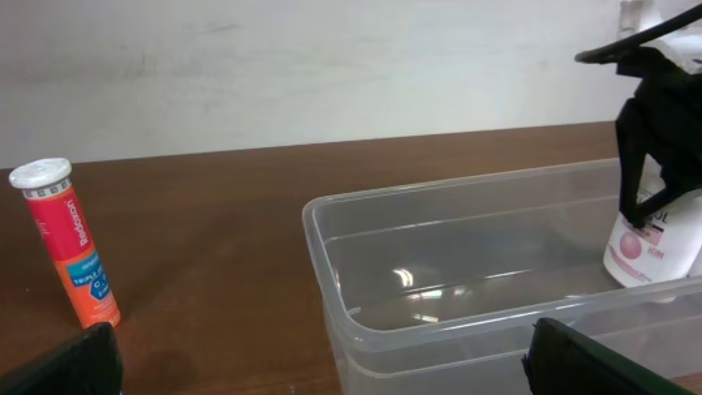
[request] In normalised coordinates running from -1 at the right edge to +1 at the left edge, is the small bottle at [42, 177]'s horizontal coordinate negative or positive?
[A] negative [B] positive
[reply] [B] positive
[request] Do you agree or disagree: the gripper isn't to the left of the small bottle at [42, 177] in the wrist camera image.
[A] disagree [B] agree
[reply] [B] agree
